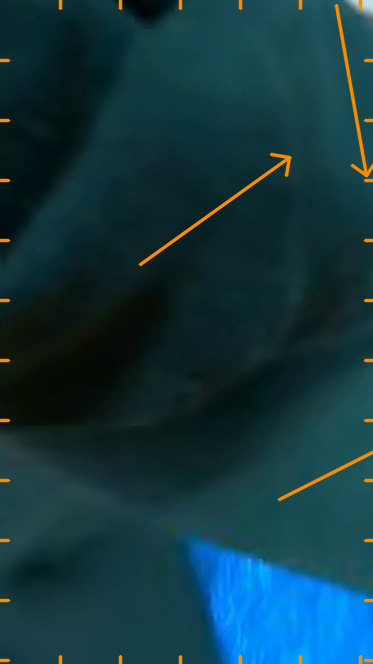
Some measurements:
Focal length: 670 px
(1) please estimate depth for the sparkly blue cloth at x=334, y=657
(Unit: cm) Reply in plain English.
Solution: About 33.1 centimeters.
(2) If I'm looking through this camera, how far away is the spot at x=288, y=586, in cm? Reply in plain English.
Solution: Depth: 32.4 centimeters.
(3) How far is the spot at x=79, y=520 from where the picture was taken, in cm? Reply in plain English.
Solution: I'd estimate 29.6 centimeters.
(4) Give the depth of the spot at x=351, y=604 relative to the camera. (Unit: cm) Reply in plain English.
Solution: The camera is 33.1 centimeters from the spot at x=351, y=604.
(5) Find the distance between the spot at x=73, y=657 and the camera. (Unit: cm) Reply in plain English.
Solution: It's roughly 29.0 centimeters from the lens.
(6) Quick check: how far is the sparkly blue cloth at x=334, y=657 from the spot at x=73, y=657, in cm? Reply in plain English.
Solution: About 12.6 centimeters apart.
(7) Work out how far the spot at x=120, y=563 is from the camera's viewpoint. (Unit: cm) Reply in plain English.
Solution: Approximately 29.7 centimeters.
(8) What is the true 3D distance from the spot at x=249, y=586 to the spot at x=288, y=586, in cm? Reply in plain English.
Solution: Estimated: 1.9 centimeters.
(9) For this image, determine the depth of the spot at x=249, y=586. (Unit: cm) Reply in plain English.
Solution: It's 32.0 centimeters away.
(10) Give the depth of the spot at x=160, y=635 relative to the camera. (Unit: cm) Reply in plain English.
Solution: It's about 29.6 centimeters away.
